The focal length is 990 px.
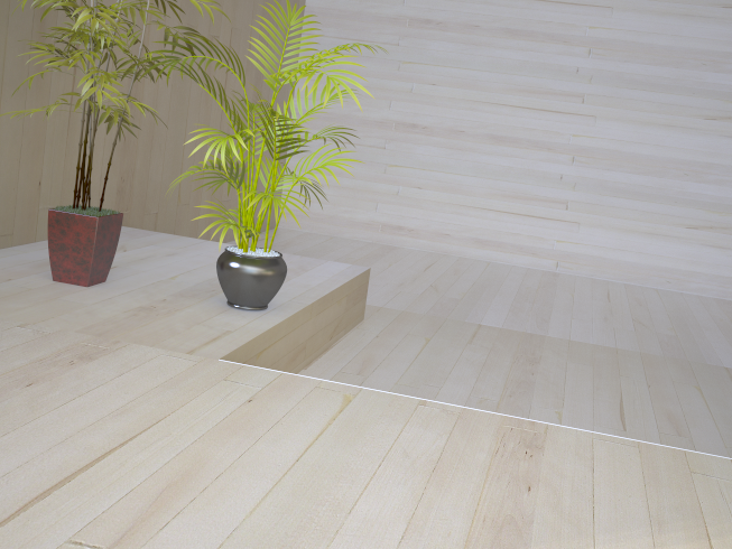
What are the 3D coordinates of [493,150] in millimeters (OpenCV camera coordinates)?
(968, -939, 7473)

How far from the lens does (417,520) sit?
1.98 m

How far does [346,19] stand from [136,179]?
2.94 metres

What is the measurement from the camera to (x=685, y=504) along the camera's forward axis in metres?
2.26

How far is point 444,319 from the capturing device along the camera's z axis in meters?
5.22

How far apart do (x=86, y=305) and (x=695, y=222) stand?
513 cm

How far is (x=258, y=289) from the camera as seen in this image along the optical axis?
3.54 metres

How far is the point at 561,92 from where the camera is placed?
7305 mm

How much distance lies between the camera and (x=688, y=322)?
6.12 m

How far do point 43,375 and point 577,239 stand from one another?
5.47m

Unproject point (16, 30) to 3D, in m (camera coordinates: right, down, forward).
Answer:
(-1.41, -0.98, 3.95)

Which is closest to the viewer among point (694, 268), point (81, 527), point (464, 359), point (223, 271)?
point (81, 527)

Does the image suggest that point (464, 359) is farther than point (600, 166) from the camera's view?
No

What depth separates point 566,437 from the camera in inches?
103

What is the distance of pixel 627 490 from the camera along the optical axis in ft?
7.54

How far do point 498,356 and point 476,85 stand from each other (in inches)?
134

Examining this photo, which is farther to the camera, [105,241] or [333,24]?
[333,24]

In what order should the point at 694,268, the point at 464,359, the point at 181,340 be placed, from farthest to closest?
the point at 694,268 → the point at 464,359 → the point at 181,340

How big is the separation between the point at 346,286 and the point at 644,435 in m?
1.45

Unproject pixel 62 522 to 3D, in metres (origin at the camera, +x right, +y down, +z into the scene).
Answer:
(-0.53, 0.43, 1.76)

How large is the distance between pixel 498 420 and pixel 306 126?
538 centimetres

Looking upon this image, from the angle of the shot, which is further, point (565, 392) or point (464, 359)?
point (464, 359)

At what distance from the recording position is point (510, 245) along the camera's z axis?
7.55 m
